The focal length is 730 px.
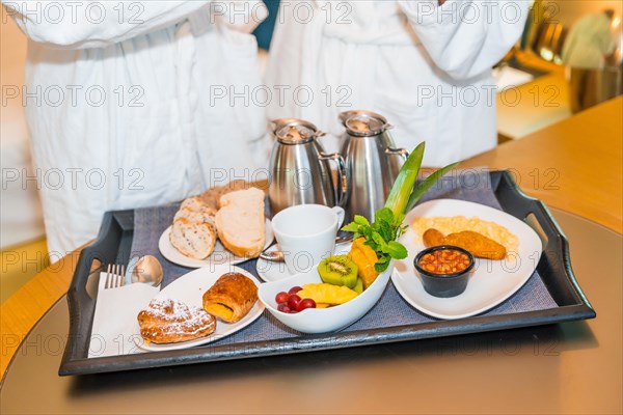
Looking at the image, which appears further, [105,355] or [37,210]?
[37,210]

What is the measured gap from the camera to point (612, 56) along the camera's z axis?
2.74m

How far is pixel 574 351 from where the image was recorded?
1.07m

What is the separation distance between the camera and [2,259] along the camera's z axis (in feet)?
7.10

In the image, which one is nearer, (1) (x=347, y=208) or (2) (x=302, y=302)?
(2) (x=302, y=302)

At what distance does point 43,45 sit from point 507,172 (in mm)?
983

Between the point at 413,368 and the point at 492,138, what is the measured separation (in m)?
0.99

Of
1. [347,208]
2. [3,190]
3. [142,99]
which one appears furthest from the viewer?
[3,190]

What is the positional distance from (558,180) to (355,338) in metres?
0.72

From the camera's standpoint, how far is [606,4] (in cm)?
279

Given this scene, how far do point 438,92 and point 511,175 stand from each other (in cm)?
36

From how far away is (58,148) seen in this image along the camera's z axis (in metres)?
1.67

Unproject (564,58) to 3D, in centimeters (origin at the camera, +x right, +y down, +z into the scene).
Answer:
(100, -59, 289)

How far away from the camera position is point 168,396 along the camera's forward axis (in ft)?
3.45

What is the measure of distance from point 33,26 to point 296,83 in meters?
0.77

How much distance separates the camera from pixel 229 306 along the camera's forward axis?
1146mm

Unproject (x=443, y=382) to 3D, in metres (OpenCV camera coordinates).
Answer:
(0.19, 0.25, 1.03)

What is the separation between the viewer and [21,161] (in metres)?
2.15

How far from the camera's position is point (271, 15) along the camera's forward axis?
8.25 ft

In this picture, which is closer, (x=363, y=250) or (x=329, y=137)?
(x=363, y=250)

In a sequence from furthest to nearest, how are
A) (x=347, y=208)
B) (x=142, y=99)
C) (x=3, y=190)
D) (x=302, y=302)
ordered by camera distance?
(x=3, y=190), (x=142, y=99), (x=347, y=208), (x=302, y=302)

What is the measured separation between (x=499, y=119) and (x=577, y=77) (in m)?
0.35

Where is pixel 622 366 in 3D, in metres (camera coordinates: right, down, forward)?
(0.44, 0.23, 1.04)
